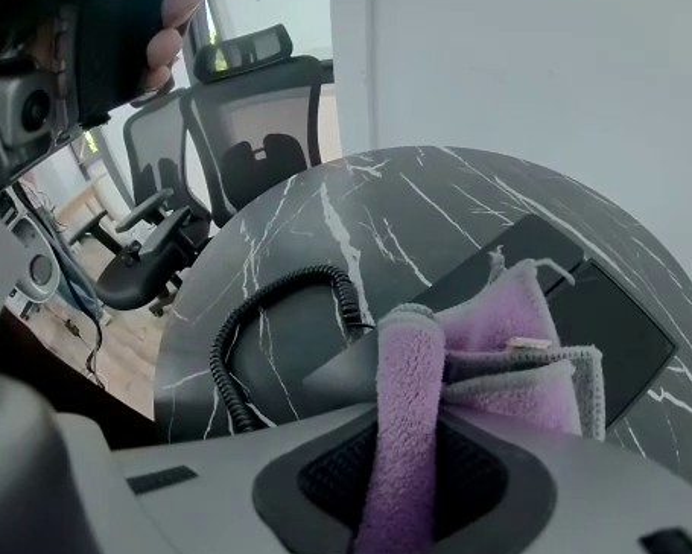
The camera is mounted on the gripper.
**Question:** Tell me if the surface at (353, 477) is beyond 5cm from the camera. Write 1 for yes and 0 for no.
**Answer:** 1

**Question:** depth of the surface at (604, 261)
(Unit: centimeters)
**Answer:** Somewhere near 18.9cm.

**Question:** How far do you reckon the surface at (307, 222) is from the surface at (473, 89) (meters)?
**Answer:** About 0.664m.

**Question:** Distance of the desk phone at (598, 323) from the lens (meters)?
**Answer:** About 0.069m.

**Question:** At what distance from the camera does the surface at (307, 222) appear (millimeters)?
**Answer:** It's 328mm away.

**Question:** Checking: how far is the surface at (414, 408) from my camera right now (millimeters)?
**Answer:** 78mm or so.

